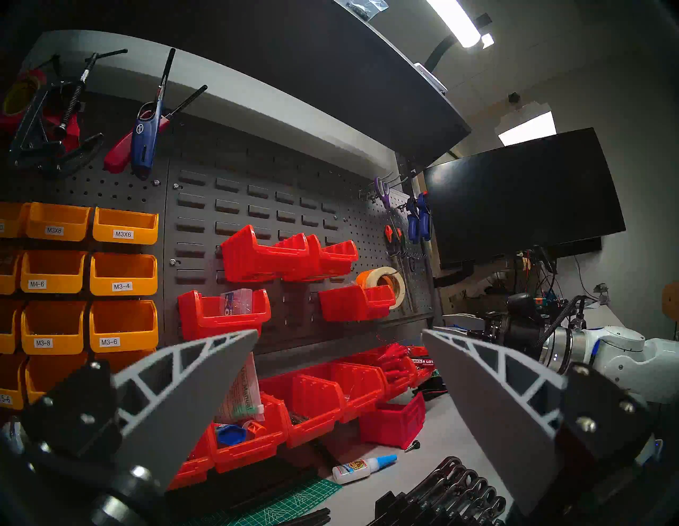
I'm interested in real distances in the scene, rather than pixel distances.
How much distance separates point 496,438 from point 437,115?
100.4cm

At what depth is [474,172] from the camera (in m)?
0.831

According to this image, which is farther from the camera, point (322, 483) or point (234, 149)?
point (234, 149)

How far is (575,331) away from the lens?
0.330 meters

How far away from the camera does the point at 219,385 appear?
83mm

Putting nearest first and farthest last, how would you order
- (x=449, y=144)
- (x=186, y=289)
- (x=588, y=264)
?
(x=186, y=289), (x=449, y=144), (x=588, y=264)

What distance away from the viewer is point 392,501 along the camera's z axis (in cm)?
26.5

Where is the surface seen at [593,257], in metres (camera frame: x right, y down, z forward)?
(1.950, -0.051, 1.648)

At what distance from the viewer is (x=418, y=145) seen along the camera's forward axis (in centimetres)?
101.5

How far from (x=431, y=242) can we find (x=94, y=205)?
3.544ft

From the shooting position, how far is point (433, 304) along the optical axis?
1.026 m

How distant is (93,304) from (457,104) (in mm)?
2425

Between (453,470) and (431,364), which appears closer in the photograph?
(453,470)

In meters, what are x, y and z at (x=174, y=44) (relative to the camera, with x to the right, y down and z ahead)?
(-0.386, -0.515, 0.478)

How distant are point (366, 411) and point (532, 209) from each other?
2.543ft

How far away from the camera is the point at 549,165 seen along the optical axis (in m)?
0.733

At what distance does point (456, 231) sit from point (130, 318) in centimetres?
87.9

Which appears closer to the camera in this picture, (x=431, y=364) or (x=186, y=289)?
(x=186, y=289)

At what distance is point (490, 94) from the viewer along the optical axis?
174.9cm

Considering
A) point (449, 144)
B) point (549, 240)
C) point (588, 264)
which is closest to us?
point (549, 240)

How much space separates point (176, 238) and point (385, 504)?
0.522m

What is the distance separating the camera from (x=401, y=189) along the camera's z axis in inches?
44.51

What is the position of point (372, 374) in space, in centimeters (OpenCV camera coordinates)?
(6.4, 21.0, 48.0)
